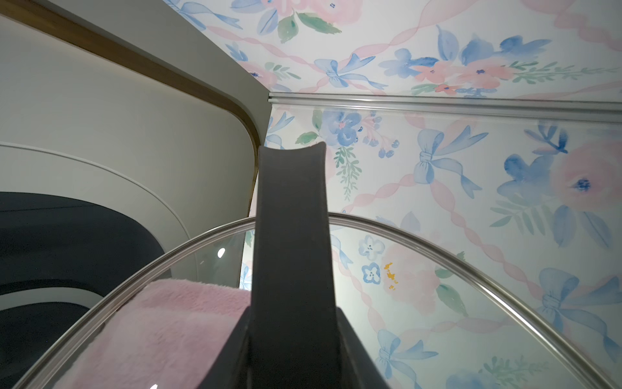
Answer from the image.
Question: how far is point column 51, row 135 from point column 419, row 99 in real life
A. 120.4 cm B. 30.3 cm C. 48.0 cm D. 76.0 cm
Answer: A

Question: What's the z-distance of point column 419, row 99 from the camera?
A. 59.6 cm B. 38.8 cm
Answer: A

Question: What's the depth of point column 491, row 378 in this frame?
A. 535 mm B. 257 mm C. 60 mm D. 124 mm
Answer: A

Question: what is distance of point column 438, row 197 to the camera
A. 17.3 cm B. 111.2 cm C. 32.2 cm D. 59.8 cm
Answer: D

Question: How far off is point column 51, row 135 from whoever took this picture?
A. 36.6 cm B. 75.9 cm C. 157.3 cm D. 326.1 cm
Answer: B

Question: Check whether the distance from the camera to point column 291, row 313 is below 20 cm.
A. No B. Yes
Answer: B

